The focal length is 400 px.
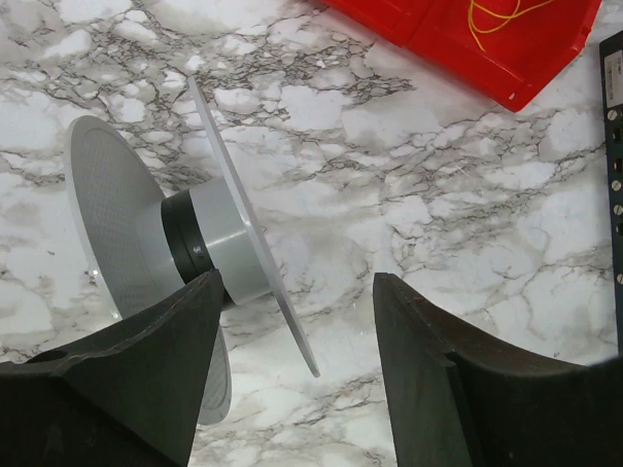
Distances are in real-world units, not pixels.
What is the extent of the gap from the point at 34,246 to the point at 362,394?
0.321m

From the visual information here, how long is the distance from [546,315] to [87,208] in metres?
0.415

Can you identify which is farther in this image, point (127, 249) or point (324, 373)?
point (324, 373)

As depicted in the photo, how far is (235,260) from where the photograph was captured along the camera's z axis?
227 millimetres

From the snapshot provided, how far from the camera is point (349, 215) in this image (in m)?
0.375

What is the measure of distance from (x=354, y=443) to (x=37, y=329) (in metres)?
0.303

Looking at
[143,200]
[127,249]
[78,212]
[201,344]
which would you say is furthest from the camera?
[143,200]

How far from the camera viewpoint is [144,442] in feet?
0.259

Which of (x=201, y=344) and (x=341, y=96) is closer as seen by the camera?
(x=201, y=344)

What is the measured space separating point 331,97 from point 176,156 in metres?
0.149

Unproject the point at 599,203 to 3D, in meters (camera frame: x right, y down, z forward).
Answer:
(0.296, -0.031, 0.405)

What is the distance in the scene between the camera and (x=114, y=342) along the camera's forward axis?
0.082m

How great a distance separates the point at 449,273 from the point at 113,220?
303 mm

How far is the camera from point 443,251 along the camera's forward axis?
38.6 cm

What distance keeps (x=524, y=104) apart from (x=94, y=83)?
37.6cm

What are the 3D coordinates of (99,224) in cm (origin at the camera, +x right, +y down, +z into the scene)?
(-9.3, -0.4, 17.8)

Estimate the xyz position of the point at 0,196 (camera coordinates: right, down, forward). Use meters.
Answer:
(-0.262, -0.031, 0.340)

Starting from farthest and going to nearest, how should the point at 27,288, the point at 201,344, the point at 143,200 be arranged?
the point at 27,288, the point at 143,200, the point at 201,344

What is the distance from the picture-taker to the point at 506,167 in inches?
15.42

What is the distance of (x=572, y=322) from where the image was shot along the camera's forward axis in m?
0.405

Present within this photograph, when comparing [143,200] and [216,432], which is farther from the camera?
[216,432]

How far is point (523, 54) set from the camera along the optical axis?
1.230 feet

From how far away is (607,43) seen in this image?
0.390 meters
